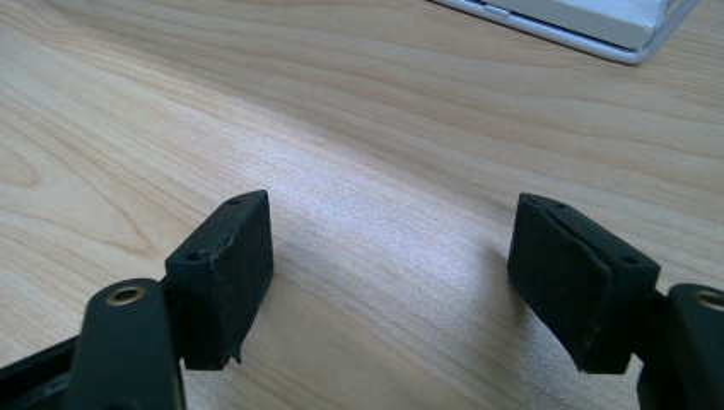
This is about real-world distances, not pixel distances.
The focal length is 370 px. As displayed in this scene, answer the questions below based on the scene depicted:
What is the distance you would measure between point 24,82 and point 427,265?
0.162 metres

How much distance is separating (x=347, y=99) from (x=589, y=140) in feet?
0.282

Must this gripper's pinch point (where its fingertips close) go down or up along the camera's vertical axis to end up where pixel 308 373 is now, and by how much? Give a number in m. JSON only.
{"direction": "down", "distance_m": 0.035}

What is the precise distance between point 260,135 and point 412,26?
0.265 feet

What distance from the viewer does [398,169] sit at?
121mm

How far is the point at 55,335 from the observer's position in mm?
96

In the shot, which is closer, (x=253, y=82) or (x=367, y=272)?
(x=367, y=272)

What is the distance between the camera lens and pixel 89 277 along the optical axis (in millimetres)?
103

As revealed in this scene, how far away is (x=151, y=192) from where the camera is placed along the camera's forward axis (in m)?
0.117

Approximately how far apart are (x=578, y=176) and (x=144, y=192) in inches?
5.48

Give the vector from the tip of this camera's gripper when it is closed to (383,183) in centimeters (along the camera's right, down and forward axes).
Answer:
(-0.2, -1.3, 0.6)

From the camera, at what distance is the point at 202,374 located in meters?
0.091

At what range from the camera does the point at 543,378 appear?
0.092 m

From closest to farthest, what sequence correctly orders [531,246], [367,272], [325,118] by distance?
[531,246] → [367,272] → [325,118]

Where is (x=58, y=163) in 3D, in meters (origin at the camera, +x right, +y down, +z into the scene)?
(-0.100, -0.014, 0.122)

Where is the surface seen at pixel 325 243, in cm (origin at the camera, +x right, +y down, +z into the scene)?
(-1.1, 1.1, 10.9)

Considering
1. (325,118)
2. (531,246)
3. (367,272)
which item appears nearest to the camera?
(531,246)

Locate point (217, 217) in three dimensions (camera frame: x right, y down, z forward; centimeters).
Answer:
(-3.0, 0.3, 7.6)

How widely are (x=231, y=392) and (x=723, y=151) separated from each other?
6.74 inches

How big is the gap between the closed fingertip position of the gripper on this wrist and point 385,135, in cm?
3.4

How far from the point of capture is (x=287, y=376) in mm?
92

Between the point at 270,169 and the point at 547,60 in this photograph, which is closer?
the point at 270,169

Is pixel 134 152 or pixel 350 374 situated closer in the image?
pixel 350 374

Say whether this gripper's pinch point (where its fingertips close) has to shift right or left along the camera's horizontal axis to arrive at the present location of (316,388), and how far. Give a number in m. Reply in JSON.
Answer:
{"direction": "left", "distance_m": 0.020}

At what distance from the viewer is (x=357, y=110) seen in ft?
0.437

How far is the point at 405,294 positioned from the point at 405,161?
0.044 metres

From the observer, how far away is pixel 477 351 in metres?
0.095
